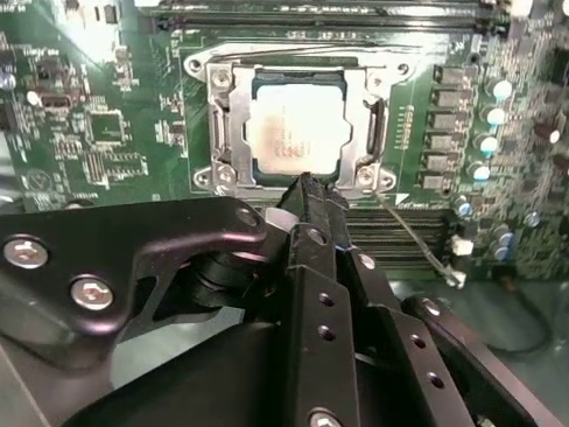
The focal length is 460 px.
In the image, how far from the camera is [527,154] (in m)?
0.232

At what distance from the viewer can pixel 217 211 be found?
0.106 meters

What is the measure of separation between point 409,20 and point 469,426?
17.4cm

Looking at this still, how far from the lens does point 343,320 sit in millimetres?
88

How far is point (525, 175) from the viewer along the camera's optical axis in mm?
237

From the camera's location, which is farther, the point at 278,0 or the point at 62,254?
the point at 278,0

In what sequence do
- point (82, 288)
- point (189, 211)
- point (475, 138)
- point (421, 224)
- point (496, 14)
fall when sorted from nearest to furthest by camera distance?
1. point (82, 288)
2. point (189, 211)
3. point (496, 14)
4. point (475, 138)
5. point (421, 224)

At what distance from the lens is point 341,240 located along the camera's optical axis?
13.1 cm

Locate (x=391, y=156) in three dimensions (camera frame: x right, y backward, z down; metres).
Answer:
(0.053, -0.232, -0.028)

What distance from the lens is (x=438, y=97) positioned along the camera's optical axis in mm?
212

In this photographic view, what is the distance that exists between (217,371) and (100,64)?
181 millimetres

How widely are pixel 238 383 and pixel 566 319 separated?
0.216 meters

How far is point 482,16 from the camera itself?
0.648 ft

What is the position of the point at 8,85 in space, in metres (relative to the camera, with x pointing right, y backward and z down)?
(-0.127, -0.212, -0.059)

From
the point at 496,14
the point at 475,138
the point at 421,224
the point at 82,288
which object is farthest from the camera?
the point at 421,224

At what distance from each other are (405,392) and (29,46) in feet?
0.695

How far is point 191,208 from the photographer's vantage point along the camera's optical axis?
0.102 m

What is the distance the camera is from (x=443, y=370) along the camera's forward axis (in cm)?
8.8

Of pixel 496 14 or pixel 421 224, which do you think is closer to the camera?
pixel 496 14

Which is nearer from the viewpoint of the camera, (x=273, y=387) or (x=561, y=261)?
(x=273, y=387)

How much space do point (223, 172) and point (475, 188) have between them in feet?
0.425

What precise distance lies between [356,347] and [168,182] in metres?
0.162

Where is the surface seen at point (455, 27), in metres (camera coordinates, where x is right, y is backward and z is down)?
(0.074, -0.202, -0.080)
